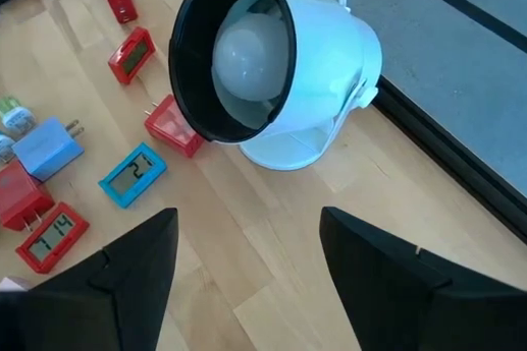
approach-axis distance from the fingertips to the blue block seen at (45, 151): 0.232 meters
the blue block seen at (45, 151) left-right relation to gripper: Left
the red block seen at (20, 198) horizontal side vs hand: Left
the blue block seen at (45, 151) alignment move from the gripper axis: Left: 0.196 meters; down: 0.050 meters
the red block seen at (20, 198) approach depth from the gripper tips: 0.197 meters
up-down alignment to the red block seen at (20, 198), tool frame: Down: 0.089 meters
